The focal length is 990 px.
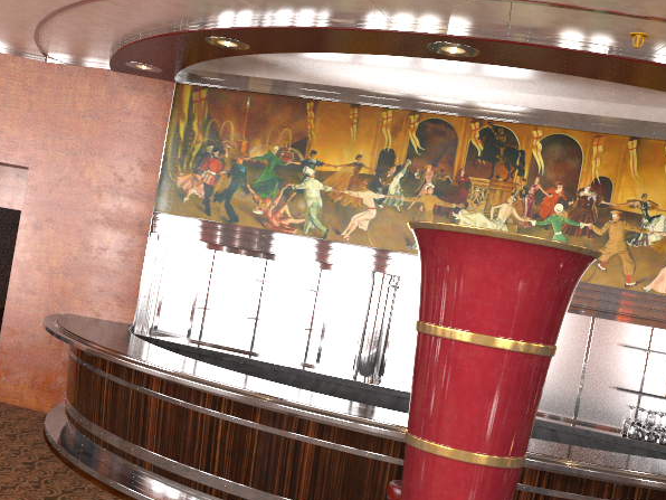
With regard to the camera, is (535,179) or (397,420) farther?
(535,179)

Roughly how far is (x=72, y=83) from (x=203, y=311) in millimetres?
2703

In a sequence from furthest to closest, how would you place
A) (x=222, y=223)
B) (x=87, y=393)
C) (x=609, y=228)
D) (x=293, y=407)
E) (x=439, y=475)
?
(x=222, y=223)
(x=609, y=228)
(x=87, y=393)
(x=293, y=407)
(x=439, y=475)

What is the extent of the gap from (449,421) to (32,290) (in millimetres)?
8712

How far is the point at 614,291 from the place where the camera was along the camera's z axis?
350 inches

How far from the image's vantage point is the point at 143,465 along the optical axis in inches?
286

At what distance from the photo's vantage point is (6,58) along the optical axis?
1003 cm

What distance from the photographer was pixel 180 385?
7.02 metres

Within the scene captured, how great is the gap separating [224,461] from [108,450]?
4.30 feet

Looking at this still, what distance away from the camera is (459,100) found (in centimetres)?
930

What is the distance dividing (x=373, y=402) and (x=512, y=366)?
730cm

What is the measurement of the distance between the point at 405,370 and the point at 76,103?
168 inches

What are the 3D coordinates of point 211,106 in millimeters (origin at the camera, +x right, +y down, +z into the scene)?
(-1222, -1439, 9964)

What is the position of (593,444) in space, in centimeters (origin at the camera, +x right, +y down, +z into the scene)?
(222, 167, 865)

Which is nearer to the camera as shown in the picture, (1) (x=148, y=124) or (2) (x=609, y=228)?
(2) (x=609, y=228)

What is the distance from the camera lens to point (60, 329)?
27.3 ft

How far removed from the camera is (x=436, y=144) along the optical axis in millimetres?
9394

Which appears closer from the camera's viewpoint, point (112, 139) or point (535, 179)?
point (535, 179)

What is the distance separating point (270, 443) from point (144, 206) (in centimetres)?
408

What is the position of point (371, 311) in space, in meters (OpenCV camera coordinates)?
(0.36, 0.58, 9.44)

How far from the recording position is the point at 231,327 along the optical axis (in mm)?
9972

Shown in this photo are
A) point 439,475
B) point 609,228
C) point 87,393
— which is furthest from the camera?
point 609,228

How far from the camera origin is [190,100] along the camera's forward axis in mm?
10025
